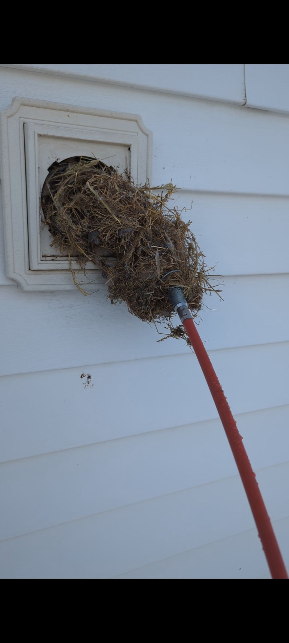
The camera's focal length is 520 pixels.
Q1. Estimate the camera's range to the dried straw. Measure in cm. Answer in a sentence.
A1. The dried straw sits about 62.1 cm away.

